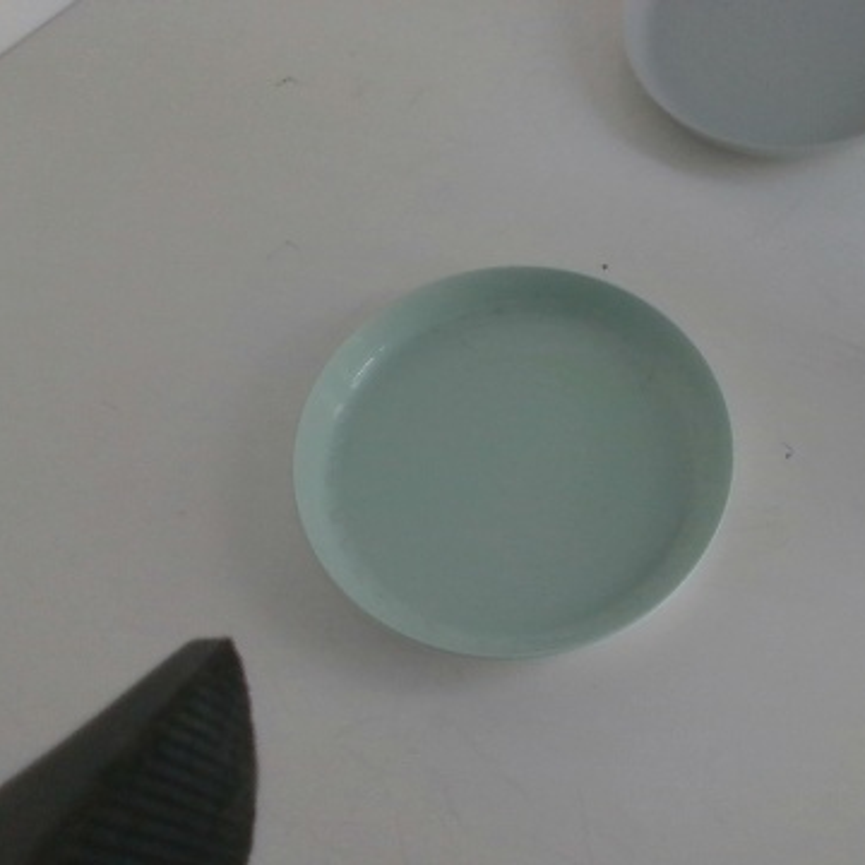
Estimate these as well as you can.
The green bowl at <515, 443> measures eighteen centimetres across.
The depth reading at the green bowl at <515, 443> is forty-nine centimetres.
